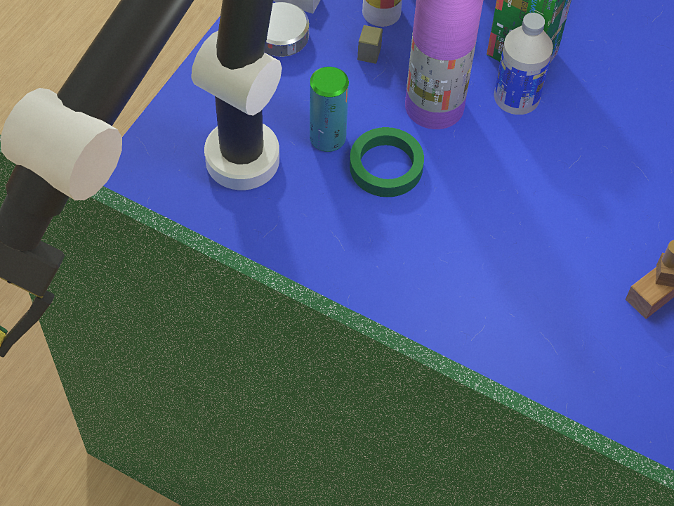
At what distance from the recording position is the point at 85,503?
228.9cm

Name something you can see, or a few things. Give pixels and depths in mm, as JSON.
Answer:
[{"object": "can", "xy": [328, 108], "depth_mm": 1768}]

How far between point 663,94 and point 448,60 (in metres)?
0.381

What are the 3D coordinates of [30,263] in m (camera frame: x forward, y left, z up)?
(1.333, 0.316, -0.011)

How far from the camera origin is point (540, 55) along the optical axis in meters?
1.801

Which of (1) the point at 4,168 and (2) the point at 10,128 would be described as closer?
(2) the point at 10,128

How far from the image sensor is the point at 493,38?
1921 millimetres

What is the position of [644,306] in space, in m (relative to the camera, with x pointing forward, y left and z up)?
(1.711, -0.408, -0.071)

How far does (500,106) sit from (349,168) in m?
0.251

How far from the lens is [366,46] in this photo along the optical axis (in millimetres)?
1917

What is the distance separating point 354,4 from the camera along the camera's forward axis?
2.007 metres

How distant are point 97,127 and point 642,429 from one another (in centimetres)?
81.4

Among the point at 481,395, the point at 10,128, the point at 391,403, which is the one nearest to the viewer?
the point at 10,128

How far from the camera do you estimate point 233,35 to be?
5.260 feet

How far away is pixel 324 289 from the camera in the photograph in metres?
1.740

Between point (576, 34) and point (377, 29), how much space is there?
1.033ft

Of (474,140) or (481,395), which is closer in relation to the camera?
(481,395)

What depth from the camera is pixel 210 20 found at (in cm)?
288.1
